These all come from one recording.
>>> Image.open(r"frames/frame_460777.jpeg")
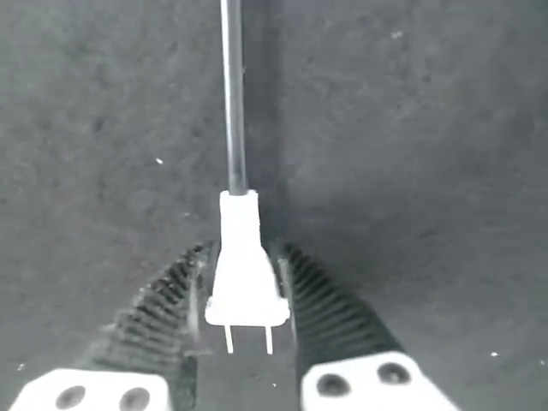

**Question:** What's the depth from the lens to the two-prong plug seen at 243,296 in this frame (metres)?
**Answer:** The two-prong plug seen at 243,296 sits 0.115 m from the camera.

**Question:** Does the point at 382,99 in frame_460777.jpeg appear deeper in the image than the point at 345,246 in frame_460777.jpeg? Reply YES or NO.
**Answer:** NO

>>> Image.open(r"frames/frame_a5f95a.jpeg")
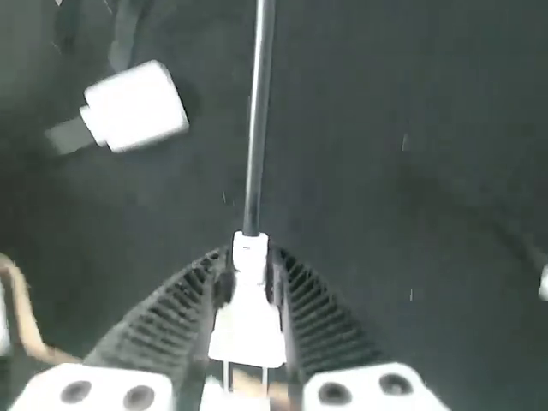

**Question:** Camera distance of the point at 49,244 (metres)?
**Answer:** From where the picture was taken, the point at 49,244 is about 0.261 m away.

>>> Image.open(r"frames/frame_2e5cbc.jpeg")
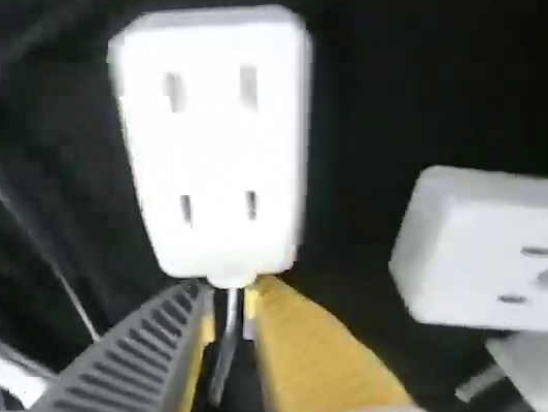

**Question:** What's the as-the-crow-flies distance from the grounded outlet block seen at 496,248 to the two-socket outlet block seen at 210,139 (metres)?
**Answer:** Measured point to point, the grounded outlet block seen at 496,248 and the two-socket outlet block seen at 210,139 are 0.055 m apart.

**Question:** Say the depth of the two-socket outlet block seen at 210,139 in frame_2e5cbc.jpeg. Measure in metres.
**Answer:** The estimated depth of the two-socket outlet block seen at 210,139 in frame_2e5cbc.jpeg from the camera is 0.084 m.

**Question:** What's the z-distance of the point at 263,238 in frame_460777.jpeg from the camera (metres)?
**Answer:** The distance between the camera and the point at 263,238 in frame_460777.jpeg comes out to 0.127 m.

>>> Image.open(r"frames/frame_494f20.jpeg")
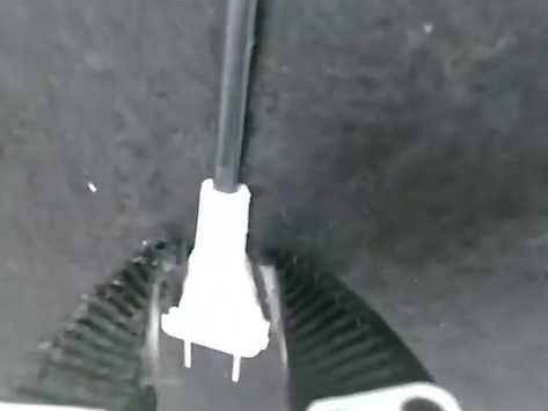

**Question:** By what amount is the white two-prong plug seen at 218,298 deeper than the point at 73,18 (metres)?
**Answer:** In this image, the white two-prong plug seen at 218,298 is behind the point at 73,18 by roughly 0.037 m.

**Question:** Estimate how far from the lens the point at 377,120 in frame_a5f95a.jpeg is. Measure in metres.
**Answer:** The camera is separated from the point at 377,120 in frame_a5f95a.jpeg by 0.245 m.

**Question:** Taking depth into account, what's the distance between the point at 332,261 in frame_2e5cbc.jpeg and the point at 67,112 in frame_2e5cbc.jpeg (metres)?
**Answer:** The segment joining the point at 332,261 in frame_2e5cbc.jpeg and the point at 67,112 in frame_2e5cbc.jpeg has a length of 0.064 m.

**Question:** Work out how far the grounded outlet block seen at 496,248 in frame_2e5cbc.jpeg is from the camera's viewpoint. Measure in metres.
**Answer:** Along the camera's viewing axis, the grounded outlet block seen at 496,248 in frame_2e5cbc.jpeg is 0.087 m out.

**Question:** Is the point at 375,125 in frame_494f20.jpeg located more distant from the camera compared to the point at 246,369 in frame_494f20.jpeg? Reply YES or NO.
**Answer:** NO

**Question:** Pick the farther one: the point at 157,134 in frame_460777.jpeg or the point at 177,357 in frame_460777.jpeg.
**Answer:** Out of the point at 157,134 in frame_460777.jpeg and the point at 177,357 in frame_460777.jpeg, the one further from the camera is the point at 157,134 in frame_460777.jpeg.

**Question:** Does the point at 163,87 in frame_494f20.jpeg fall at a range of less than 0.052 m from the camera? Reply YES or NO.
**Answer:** NO

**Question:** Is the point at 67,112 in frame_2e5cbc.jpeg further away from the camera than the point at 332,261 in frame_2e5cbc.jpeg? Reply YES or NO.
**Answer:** NO

